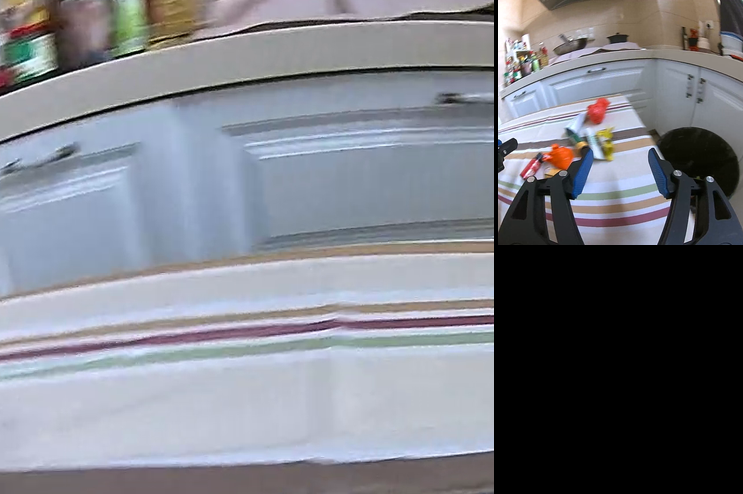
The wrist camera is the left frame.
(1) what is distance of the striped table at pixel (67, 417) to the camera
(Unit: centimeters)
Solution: 30.4
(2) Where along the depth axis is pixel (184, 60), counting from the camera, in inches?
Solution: 26.2
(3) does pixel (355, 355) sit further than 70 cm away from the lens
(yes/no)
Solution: no
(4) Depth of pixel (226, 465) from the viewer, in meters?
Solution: 0.242
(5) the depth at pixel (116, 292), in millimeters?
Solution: 450
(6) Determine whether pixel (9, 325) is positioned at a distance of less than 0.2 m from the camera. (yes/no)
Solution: no
